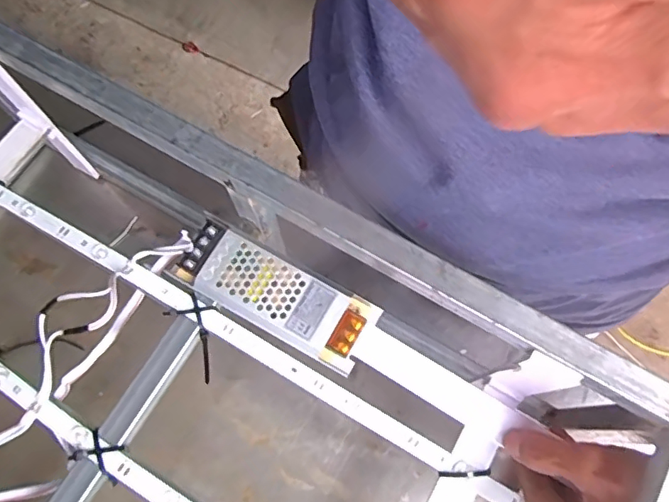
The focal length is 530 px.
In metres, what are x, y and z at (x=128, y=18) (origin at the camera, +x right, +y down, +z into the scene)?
(-0.608, -0.688, 1.553)

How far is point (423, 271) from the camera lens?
0.995ft

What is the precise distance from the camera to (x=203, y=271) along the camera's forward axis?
14.48 inches

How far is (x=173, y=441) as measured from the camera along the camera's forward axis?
463mm

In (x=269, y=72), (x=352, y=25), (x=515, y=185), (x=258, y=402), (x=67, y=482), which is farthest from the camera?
(x=269, y=72)

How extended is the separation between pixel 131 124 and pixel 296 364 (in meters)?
0.20

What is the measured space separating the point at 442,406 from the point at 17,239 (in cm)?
44.0

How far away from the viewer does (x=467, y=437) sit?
0.37 meters

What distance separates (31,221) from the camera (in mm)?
414

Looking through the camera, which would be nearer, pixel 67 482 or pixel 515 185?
pixel 515 185

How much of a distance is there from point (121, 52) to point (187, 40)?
0.621 ft

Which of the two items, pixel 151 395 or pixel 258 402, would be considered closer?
pixel 151 395

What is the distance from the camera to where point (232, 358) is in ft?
1.60

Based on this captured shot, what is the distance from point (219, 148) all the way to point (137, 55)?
1.36 meters

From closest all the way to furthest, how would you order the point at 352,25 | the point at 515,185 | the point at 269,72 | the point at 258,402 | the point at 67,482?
the point at 515,185 → the point at 352,25 → the point at 67,482 → the point at 258,402 → the point at 269,72

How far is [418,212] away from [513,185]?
0.07m

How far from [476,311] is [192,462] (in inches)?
11.86

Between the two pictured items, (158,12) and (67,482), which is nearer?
(67,482)

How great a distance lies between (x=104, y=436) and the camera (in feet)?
1.17

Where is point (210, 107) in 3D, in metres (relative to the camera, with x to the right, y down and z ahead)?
(-0.342, -0.397, 1.448)

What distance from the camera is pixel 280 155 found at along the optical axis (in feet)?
4.61

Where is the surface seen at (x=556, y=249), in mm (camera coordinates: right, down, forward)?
(118, -1, 278)

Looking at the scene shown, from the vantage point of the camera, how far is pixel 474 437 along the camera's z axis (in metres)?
0.37
